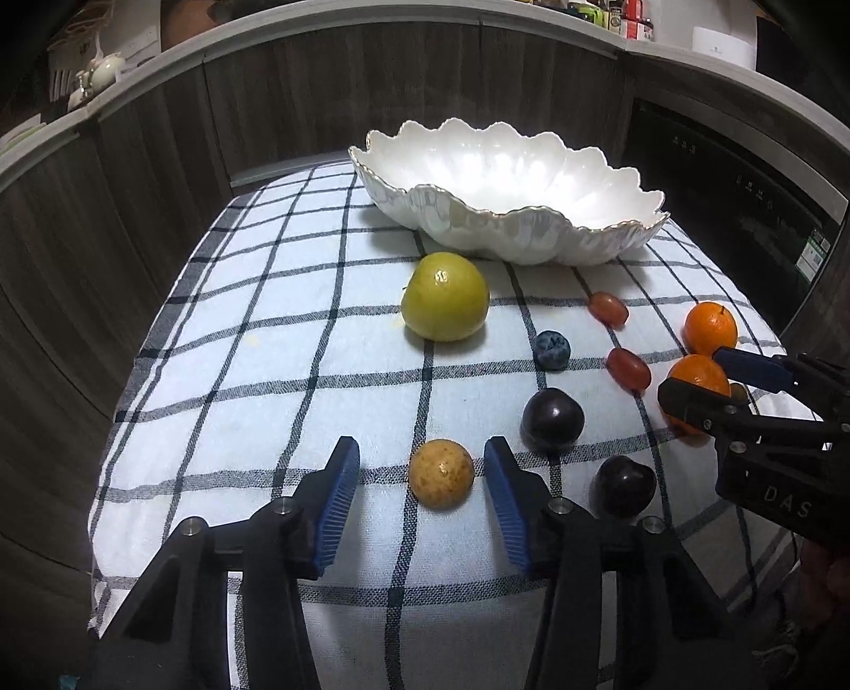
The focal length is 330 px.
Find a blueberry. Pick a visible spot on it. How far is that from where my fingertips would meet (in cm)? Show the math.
Where the fingertips would meet: pixel (420, 446), depth ~ 13.1 cm
Blueberry: pixel (550, 348), depth ~ 16.4 cm
Ahead = object depth - fingertip depth = 16.4 - 13.1 = 3.3 cm
Right of the fingertips ~ 6.9 cm
Down from the fingertips ~ -4.2 cm
Straight-line distance = sqrt(ahead**2 + right**2 + down**2) = sqrt(3.3**2 + 6.9**2 + (-4.2)**2) = 8.7 cm
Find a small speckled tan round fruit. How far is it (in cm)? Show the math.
Pixel: (441, 473)
Edges: (408, 474), (474, 474)
Span in pixels = 474 - 408 = 66 px
True span ~ 2.5 cm
Distance from the camera = focal length * true span / span in pixels = 330 * 2.5 / 66 = 12.5 cm
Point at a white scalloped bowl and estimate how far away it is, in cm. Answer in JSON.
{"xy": [509, 195], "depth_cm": 31.5}
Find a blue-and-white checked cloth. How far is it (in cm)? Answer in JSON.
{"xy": [279, 348], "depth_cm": 17.9}
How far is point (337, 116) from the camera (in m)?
0.537
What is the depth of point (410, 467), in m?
0.122
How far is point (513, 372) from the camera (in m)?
0.170
